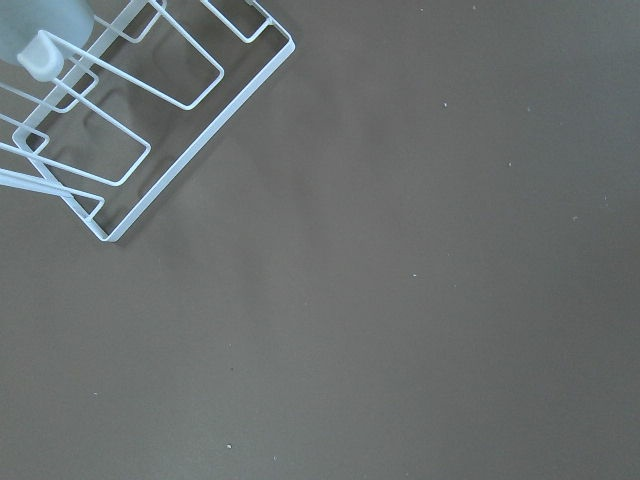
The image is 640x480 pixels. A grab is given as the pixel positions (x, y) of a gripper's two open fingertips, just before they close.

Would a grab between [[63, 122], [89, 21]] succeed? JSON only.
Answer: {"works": true}

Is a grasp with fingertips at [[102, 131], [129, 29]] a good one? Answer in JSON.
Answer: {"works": false, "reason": "slips"}

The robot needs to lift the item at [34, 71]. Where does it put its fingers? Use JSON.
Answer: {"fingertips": [[47, 101], [84, 29]]}

